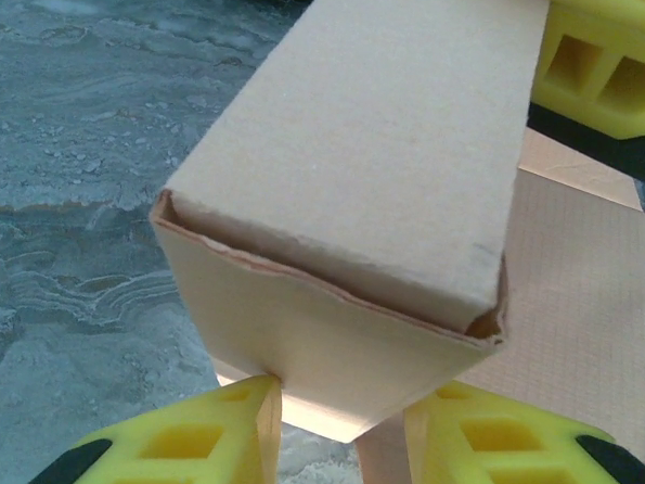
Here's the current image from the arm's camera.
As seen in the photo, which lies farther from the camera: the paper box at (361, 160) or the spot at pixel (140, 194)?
The spot at pixel (140, 194), by depth.

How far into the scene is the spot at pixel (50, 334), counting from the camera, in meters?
0.141 meters or so.

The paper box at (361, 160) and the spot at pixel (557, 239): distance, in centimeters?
Straight line: 16.2 centimeters.

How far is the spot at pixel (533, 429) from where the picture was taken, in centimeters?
The spot at pixel (533, 429) sits about 6.4 centimeters away.

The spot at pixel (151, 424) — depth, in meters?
Around 0.069 meters.

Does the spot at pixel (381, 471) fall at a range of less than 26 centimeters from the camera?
yes

